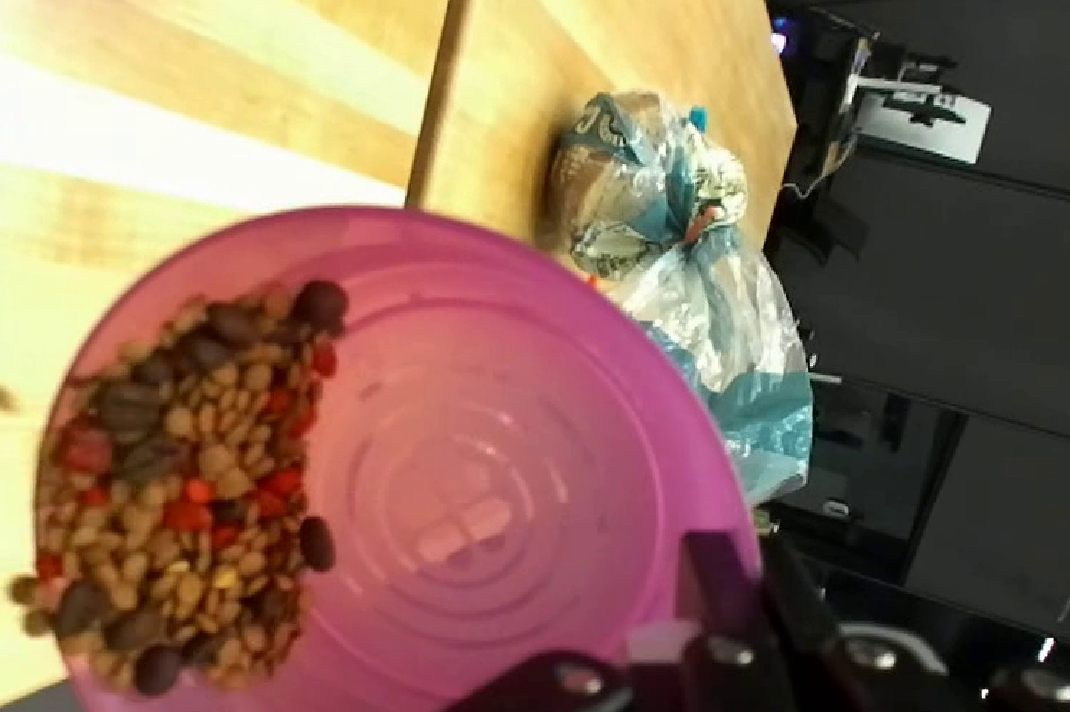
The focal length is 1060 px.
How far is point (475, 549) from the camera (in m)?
0.189
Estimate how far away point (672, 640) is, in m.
0.142
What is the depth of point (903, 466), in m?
5.373
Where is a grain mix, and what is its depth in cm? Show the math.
Pixel: (182, 539)
Edges: (166, 689), (185, 307)
Apparent span = √((185 - 166)² + (689 - 307)²) = 382 px
Physical span ≈ 6.3 cm
Depth = focal length × physical span / apparent span = 1060 × 6.3 / 382 = 17.5 cm
